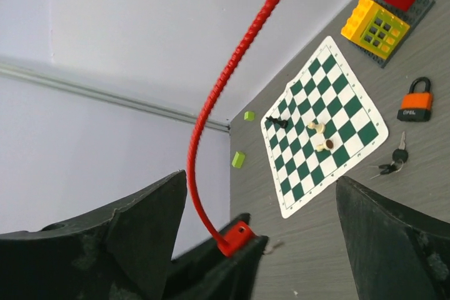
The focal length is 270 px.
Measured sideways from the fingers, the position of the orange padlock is 237 mm to the right.
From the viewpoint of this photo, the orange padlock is 415 mm away.
